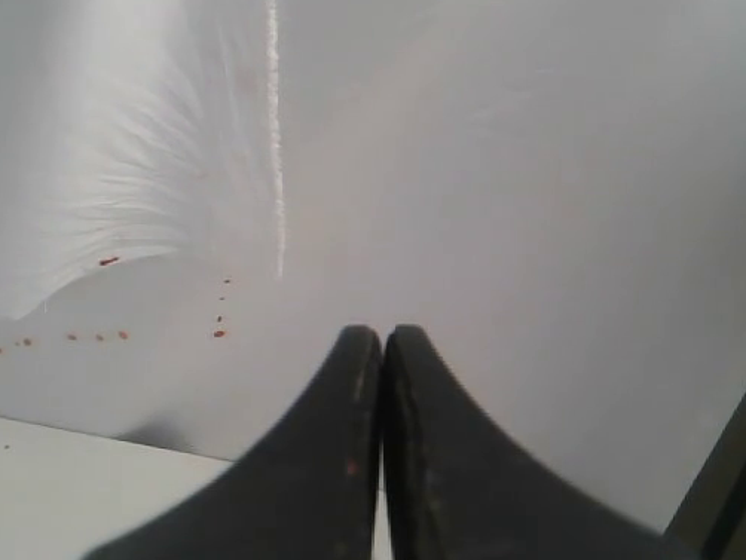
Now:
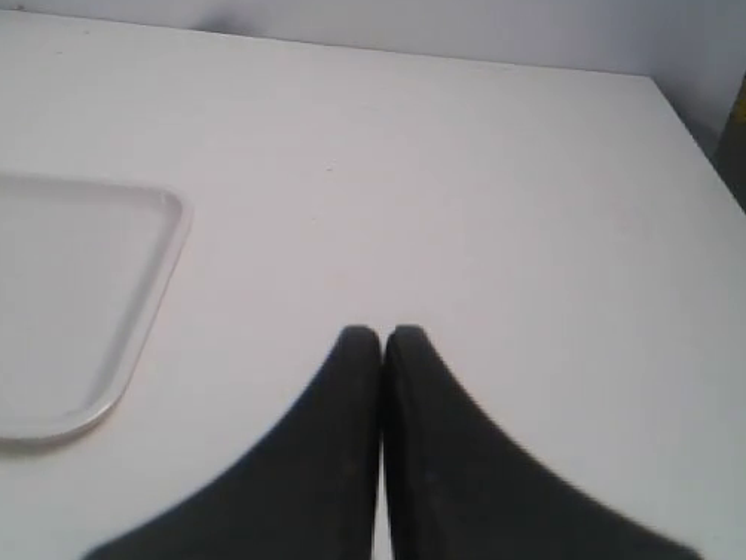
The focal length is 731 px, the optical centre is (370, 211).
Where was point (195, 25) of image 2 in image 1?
[122, 434]
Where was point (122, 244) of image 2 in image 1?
out of view
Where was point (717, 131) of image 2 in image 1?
out of view
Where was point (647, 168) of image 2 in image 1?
out of view
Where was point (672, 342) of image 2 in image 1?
out of view
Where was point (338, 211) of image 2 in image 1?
out of view
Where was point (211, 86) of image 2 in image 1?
hidden
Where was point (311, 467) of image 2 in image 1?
on the gripper
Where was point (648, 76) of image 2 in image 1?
hidden
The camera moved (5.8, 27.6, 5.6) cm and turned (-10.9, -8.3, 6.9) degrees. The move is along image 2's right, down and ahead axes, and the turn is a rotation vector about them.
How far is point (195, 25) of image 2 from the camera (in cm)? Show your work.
Match in image 1: (122, 434)
Lens distortion: small
With the camera's turn undone = (122, 434) rotated by (10.9, 8.3, -6.9) degrees = (261, 303)
Shift in y = 303 − 25 = 278 px
Pixels from centre = 303 − 211 = 92 px
Depth = (focal length × move down − pixels from centre × move ahead) / shift = (731 × 27.6 − 92 × 5.6) / 278 = (20175.6 − 515.2) / 278 = 19660.4 / 278 = 70.7 cm
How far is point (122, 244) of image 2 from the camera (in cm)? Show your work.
Match in image 1: out of view, so can't triangulate
Depth by eye ≈ 42.5 cm
